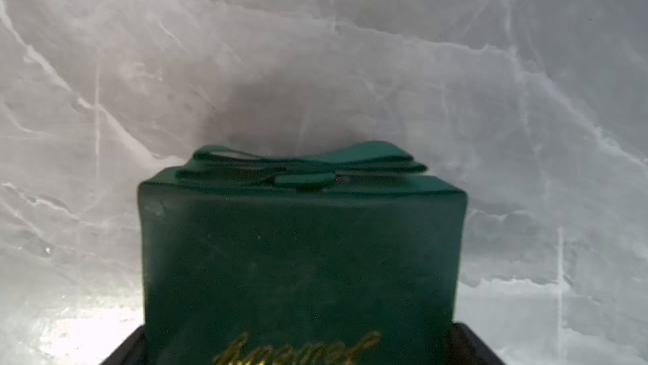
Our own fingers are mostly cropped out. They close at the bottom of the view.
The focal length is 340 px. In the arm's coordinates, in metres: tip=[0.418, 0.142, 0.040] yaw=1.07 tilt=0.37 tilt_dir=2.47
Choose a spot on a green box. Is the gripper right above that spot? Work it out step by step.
Green box: at (298, 253)
Where the gripper would land: (303, 343)
Offset right in the image ≈ -0.001 m
Offset up in the image ≈ 0.028 m
Image right, in the arm's axes = (cos(yaw), sin(yaw)) = (cos(1.07), sin(1.07)) = (0.480, 0.877)
Image up, in the arm's axes = (-sin(yaw), cos(yaw)) = (-0.877, 0.480)
Move = offset right × image right + offset up × image up = -0.001 × (0.480, 0.877) + 0.028 × (-0.877, 0.480) = (-0.025, 0.013) m
Target = tip + move = (0.418, 0.142) + (-0.025, 0.013) = (0.393, 0.155) m
Length of the move = √((-0.025)² + 0.013²) = 0.028 m
Lined up (within 0.02 m)? 0.028 ≥ 0.02, so no
